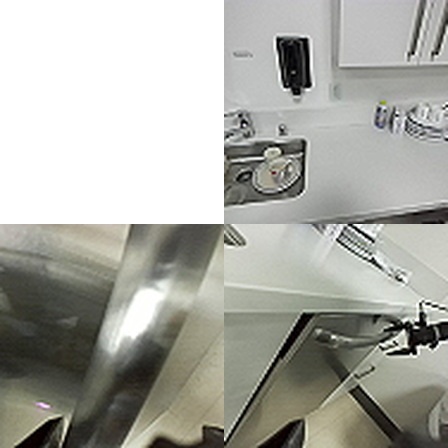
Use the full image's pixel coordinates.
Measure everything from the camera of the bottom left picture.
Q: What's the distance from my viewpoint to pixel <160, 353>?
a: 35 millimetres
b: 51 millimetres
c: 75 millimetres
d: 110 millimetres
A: d
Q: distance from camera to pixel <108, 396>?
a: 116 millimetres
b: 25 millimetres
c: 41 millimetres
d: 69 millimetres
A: a
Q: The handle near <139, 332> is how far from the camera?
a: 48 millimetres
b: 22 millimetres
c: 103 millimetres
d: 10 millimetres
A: c
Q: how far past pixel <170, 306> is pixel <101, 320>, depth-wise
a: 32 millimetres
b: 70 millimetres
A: b
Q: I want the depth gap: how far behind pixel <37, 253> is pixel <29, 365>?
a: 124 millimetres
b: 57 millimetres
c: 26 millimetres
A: b
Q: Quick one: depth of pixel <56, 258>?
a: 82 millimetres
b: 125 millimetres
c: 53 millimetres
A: b
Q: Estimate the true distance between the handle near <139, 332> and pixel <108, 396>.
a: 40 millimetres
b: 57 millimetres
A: a
